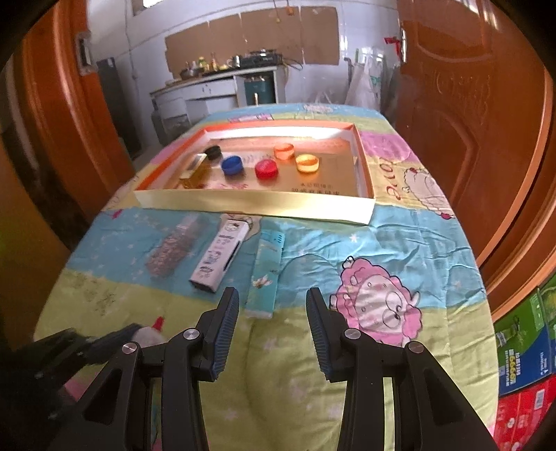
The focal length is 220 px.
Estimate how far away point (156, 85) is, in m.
1.775
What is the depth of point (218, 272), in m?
0.174
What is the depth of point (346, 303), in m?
0.154
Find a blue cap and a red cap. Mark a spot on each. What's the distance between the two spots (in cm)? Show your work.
Blue cap: pixel (232, 165), depth ≈ 28.3 cm
Red cap: pixel (267, 168), depth ≈ 26.6 cm
Offset across the image ≈ 5.0 cm
Depth offset = 28.3 − 26.6 = 1.7 cm
Straight-line distance = √(offset across the image² + depth offset²) = √(5.0² + 1.7²) = 5.3 cm
